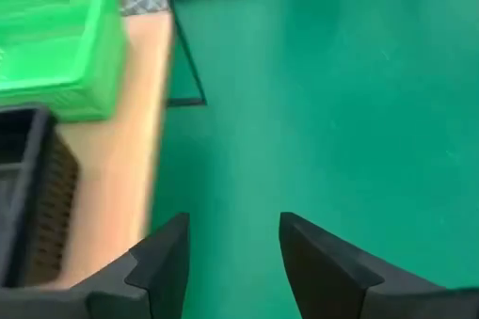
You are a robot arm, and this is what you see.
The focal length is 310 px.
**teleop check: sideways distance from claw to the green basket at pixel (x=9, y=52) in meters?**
0.200 m left or so.

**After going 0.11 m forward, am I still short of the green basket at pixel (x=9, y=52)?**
yes

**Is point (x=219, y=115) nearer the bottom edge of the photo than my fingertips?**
No.

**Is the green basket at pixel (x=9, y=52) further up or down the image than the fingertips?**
The green basket at pixel (x=9, y=52) is further up in the image.

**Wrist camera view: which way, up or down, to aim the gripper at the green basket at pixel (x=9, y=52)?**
Go up to aim at the green basket at pixel (x=9, y=52).

